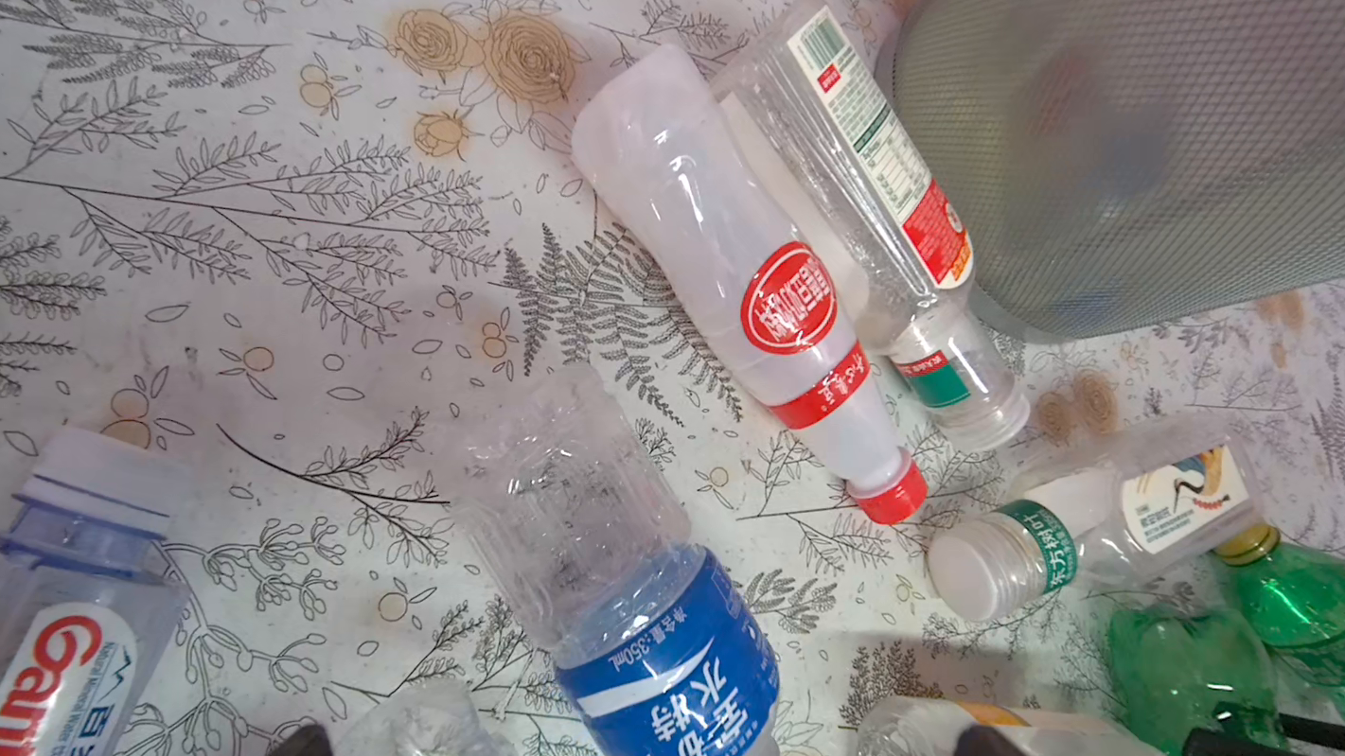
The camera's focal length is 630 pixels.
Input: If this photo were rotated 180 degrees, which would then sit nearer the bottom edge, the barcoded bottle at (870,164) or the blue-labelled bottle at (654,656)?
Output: The barcoded bottle
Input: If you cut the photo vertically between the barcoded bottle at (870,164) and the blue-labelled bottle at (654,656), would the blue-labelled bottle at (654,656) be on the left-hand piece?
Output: Yes
